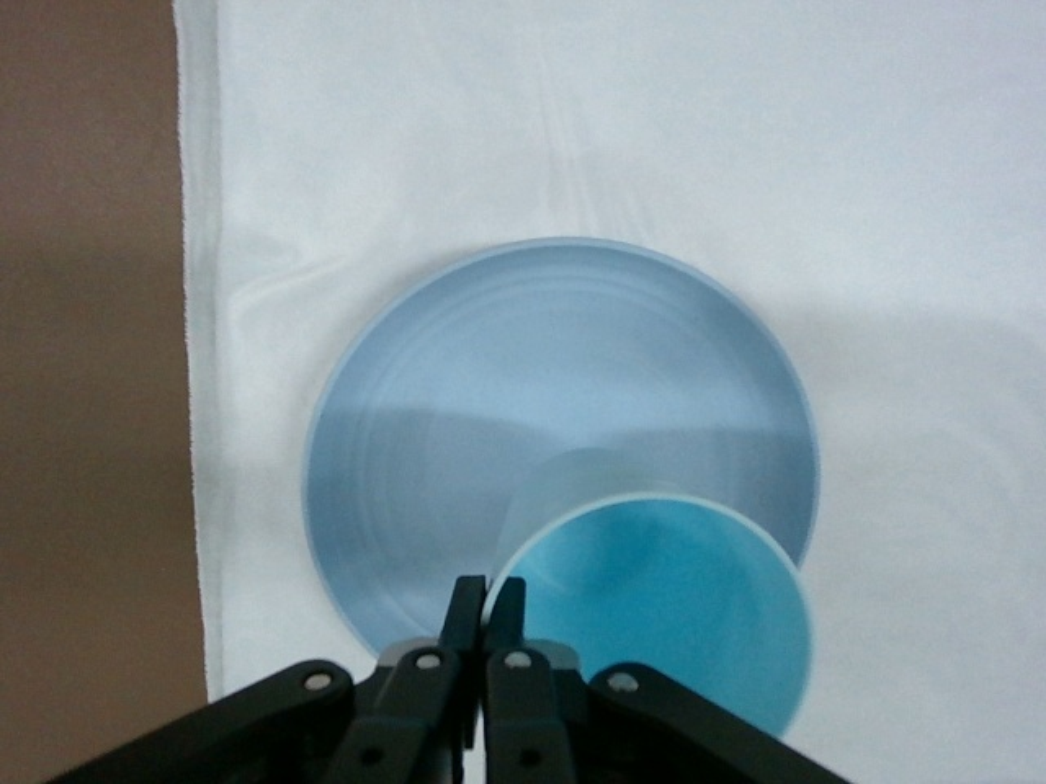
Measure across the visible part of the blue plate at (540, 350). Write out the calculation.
True span: about 19.5 cm
Opposite edges: (305, 477), (794, 374)
Span in pixels = sqrt((794 - 305)^2 + (477 - 374)^2) = 500 px
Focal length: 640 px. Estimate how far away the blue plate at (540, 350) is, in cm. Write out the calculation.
Distance = focal length * true span / span in pixels = 640 * 19.5 / 500 = 25.0 cm
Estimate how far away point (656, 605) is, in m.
0.211
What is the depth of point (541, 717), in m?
0.095
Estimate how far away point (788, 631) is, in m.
0.156
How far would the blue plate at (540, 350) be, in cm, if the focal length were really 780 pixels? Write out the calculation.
Distance = focal length * true span / span in pixels = 780 * 19.5 / 500 = 30.4 cm
